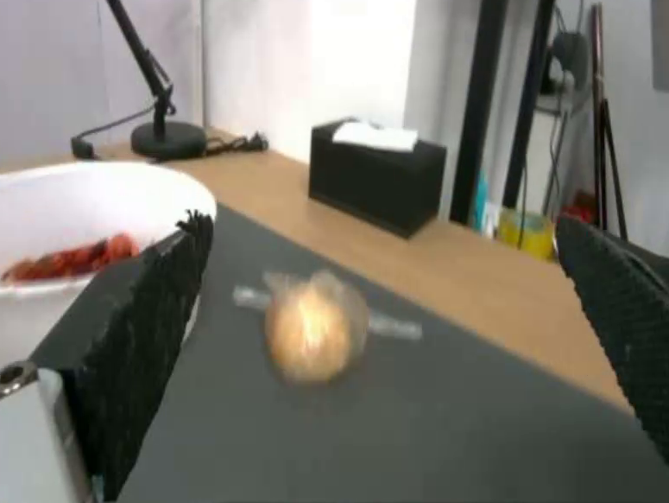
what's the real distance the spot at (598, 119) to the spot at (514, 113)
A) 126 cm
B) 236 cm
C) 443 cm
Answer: A
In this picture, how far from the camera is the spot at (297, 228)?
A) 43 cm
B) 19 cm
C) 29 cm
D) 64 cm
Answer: D
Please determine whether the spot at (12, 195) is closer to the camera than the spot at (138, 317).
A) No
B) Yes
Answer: A
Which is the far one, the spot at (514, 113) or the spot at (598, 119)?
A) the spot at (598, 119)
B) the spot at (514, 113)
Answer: A
